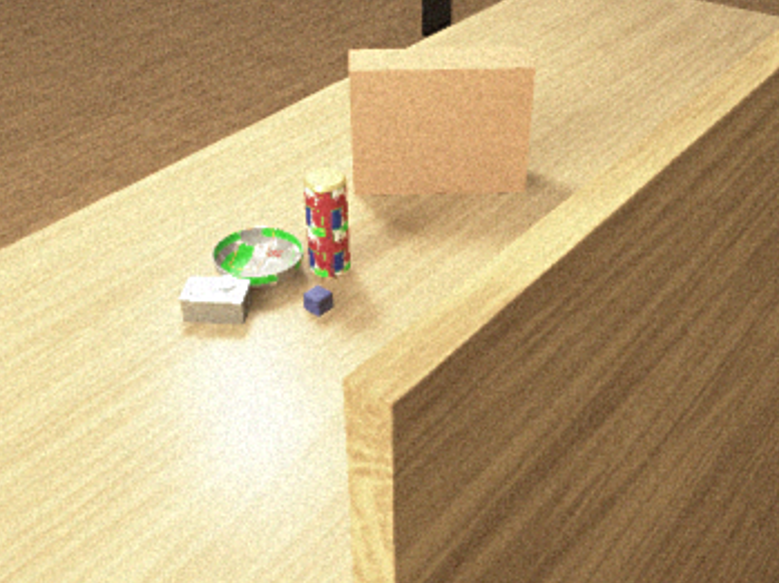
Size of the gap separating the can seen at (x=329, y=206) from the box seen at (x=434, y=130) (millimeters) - 165 millimeters
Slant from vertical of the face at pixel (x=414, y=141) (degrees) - 0°
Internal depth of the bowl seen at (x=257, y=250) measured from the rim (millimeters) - 31 millimeters
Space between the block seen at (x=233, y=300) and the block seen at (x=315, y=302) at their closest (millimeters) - 67 millimeters
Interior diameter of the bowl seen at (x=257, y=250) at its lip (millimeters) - 114 millimeters
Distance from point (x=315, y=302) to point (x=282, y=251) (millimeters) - 143 millimeters
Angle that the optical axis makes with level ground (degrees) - 35°
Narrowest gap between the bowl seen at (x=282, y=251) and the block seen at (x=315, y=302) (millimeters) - 43 millimeters
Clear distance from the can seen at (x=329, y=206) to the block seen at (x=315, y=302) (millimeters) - 45 millimeters
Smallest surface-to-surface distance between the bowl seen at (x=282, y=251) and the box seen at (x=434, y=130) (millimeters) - 172 millimeters
